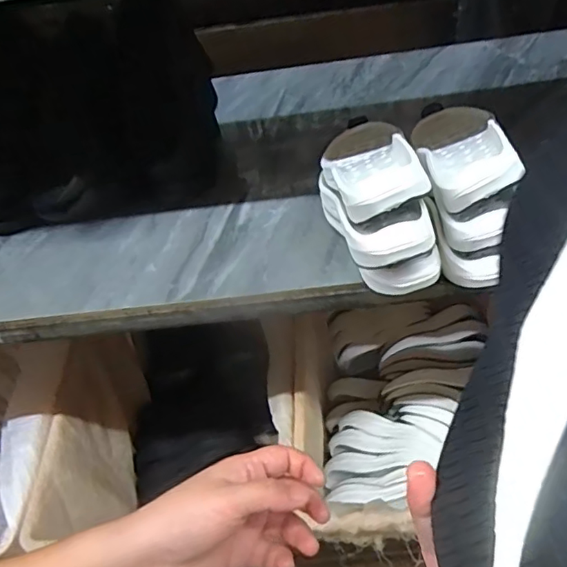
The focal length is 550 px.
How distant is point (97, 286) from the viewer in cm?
72.9

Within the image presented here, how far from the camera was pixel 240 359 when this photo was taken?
1.431 metres

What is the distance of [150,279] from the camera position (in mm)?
727

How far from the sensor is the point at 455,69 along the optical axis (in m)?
0.978

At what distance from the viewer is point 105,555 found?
361 millimetres

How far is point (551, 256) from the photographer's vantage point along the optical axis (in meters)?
0.234

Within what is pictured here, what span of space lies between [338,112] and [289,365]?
1.547ft

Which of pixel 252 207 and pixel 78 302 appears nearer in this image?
pixel 78 302

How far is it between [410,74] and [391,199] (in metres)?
0.629

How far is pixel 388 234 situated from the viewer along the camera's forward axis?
0.509 m

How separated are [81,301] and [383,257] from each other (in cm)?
40.1

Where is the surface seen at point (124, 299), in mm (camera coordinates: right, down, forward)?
(-190, 18, 704)

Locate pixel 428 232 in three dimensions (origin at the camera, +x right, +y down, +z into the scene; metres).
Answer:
(0.141, -0.050, 0.517)

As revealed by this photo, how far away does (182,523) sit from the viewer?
14.19 inches

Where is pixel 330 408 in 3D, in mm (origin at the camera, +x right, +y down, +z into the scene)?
(121, 300, 1348)

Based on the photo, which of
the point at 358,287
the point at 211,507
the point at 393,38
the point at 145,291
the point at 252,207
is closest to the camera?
the point at 211,507

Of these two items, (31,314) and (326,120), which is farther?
(326,120)

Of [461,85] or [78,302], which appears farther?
[461,85]

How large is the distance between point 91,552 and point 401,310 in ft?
3.508

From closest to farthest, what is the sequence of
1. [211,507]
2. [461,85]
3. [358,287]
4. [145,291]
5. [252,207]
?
[211,507]
[358,287]
[145,291]
[252,207]
[461,85]

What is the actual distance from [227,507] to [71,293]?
45.8 cm

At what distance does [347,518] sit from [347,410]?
412 millimetres

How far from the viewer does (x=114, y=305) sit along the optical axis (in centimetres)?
70.2
